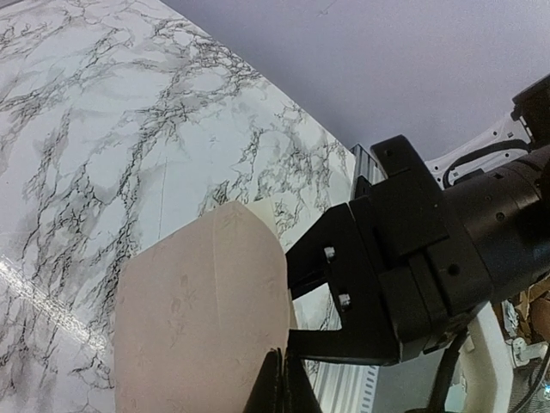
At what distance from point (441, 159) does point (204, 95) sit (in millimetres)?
379

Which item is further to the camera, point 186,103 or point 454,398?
point 454,398

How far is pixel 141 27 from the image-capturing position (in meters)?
0.40

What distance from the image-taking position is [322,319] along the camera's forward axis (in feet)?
1.22

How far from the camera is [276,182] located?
1.422ft

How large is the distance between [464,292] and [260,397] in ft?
0.19

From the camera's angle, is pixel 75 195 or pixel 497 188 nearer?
pixel 497 188

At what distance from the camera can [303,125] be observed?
1.833ft

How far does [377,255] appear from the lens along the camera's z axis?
102mm

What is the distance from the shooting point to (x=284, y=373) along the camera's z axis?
0.260 ft

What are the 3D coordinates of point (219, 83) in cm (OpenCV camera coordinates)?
(-10.4, -22.2, 45.8)

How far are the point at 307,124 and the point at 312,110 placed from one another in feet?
0.32

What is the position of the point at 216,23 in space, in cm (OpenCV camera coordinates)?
(-13.9, -40.8, 52.8)

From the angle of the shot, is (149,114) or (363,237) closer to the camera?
(363,237)

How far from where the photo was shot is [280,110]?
1.748ft

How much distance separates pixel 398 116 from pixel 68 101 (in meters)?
0.63

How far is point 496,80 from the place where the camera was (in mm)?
469

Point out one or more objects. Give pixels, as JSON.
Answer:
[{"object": "letter", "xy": [198, 318]}, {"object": "envelope", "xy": [268, 211]}]
